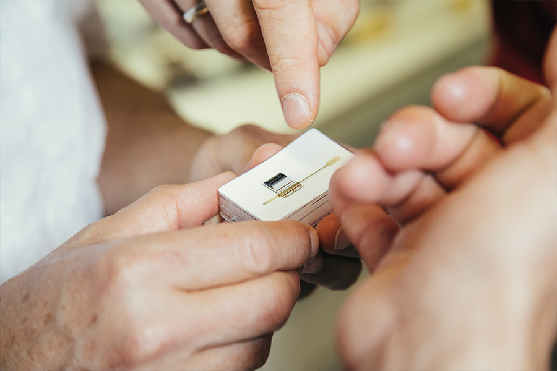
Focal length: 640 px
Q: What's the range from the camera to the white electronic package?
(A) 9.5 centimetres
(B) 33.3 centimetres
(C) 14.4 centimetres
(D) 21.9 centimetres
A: D
